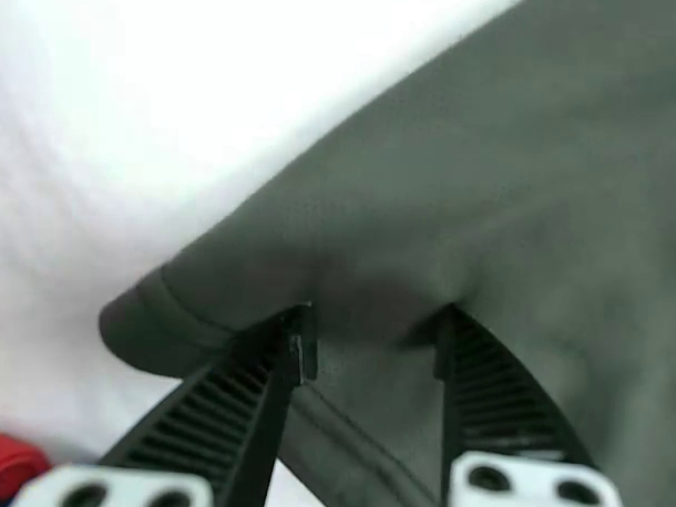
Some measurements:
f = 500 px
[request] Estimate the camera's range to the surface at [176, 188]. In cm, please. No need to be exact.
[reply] Maybe 12 cm.
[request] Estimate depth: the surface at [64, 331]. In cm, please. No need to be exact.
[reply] The surface at [64, 331] sits about 13 cm away.
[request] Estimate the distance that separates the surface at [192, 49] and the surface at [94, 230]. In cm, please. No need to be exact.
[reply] Around 5 cm.
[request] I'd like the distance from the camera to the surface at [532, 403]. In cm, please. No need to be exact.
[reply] The camera is 9 cm from the surface at [532, 403].
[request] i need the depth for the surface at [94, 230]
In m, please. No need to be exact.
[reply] The camera is 0.12 m from the surface at [94, 230].
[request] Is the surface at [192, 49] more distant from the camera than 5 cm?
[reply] yes
